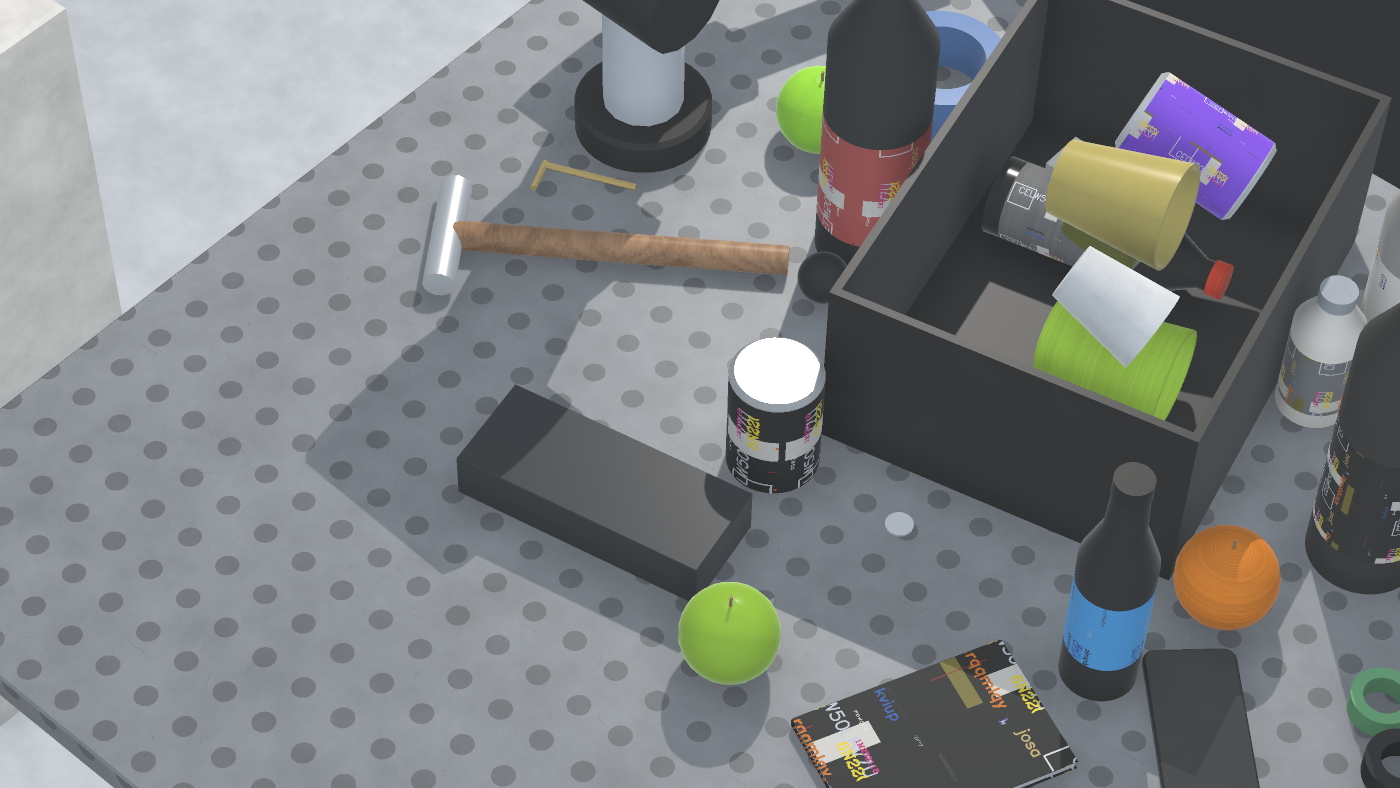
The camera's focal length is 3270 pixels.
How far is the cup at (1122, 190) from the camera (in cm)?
247.8
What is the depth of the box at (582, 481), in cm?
256.0
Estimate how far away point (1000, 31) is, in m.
2.881
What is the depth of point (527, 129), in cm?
279.6
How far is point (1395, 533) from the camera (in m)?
2.439
